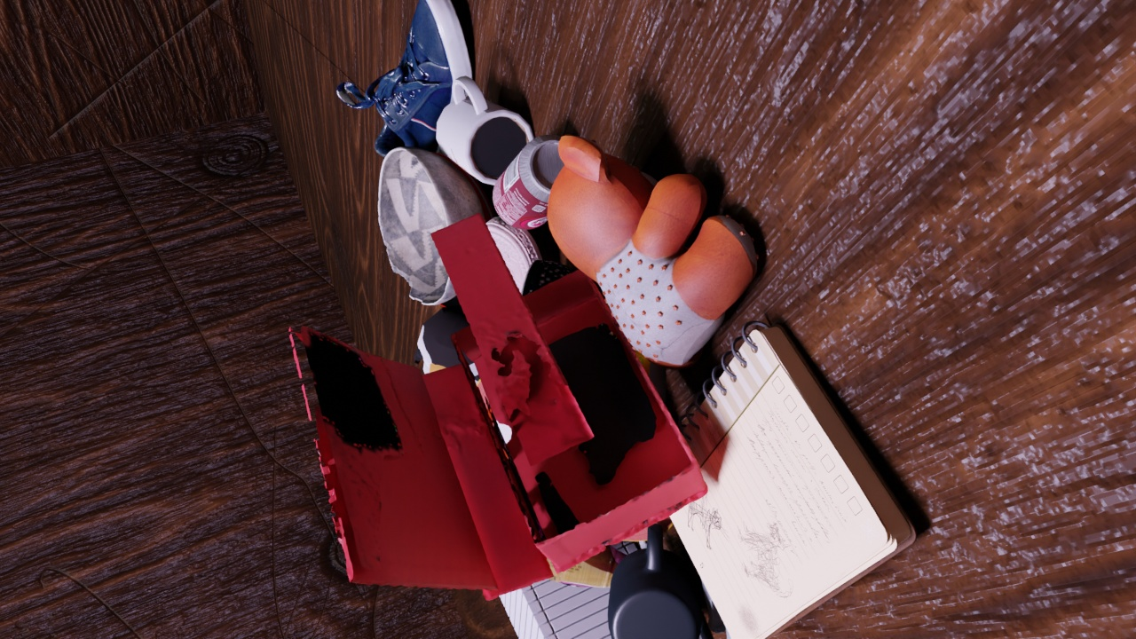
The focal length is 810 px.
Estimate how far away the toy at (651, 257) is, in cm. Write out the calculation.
Edges: (558, 139), (724, 317)
Real span ≈ 17.9 cm
Apparent span = √((724 - 558)² + (317 - 139)²) = 243 px
Distance from the camera = focal length · real span / apparent span = 810 · 17.9 / 243 = 59.7 cm
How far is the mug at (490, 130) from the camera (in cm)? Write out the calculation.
Edges: (454, 79), (533, 138)
Real span ≈ 10.0 cm
Apparent span = √((533 - 454)² + (138 - 79)²) = 99 px
Distance from the camera = focal length · real span / apparent span = 810 · 10.0 / 99 = 81.8 cm
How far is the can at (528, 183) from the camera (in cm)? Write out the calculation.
Edges: (546, 136), (518, 228)
Real span ≈ 9.0 cm
Apparent span = √((546 - 518)² + (228 - 136)²) = 96 px
Distance from the camera = focal length · real span / apparent span = 810 · 9.0 / 96 = 75.9 cm
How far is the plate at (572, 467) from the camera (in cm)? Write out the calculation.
Edges: (536, 514), (678, 430)
Real span ≈ 16.0 cm
Apparent span = √((678 - 536)² + (514 - 430)²) = 165 px
Distance from the camera = focal length · real span / apparent span = 810 · 16.0 / 165 = 78.5 cm
